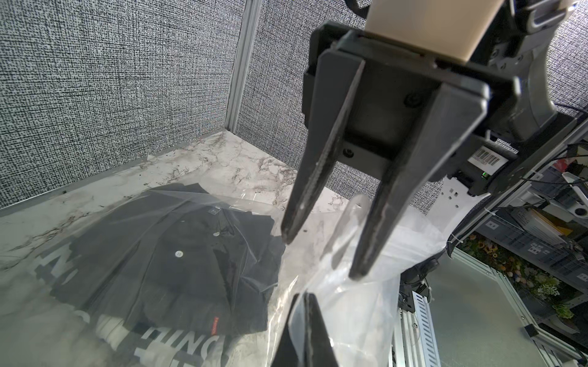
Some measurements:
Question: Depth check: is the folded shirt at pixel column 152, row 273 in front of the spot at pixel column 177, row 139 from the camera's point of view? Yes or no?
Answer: Yes

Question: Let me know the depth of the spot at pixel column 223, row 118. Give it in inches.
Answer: ~31.8 inches

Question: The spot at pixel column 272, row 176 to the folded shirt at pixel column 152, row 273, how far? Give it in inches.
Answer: ~17.9 inches

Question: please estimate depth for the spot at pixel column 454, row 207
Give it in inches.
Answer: ~16.0 inches

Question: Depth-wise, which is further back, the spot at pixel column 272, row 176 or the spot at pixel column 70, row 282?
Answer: The spot at pixel column 272, row 176

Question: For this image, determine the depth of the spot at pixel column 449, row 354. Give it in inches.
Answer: ~18.6 inches

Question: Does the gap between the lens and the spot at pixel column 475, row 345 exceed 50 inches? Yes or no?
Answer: No

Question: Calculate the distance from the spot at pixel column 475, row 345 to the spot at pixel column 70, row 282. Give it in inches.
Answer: ~32.7 inches

